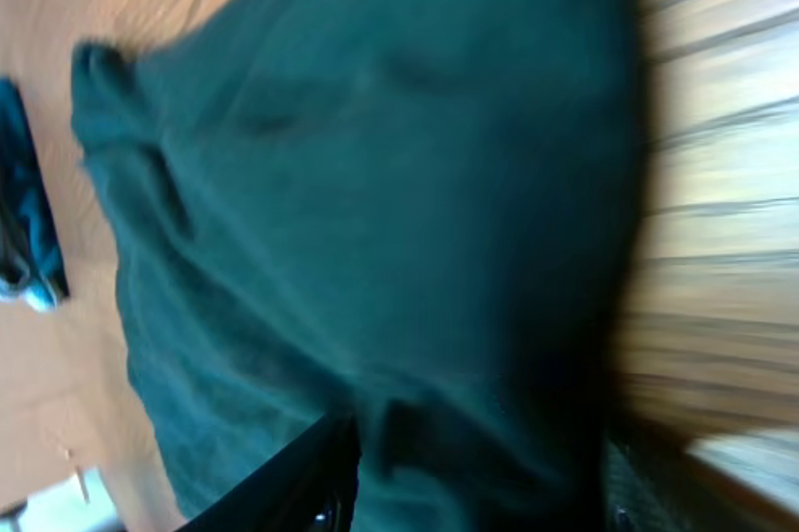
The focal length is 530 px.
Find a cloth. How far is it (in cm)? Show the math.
Location: (13, 269)
Opposite edges: (14, 88), (14, 299)
Size in the image = 299 - 88 = 211 px
Real size ≈ 24.7 cm
Depth = focal length × real size / size in the image = 530 × 24.7 / 211 = 62.0 cm
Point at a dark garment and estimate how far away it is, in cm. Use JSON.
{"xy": [366, 160], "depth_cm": 11.2}
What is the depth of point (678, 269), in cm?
8.1
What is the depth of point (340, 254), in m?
0.122
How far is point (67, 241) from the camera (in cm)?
57.6
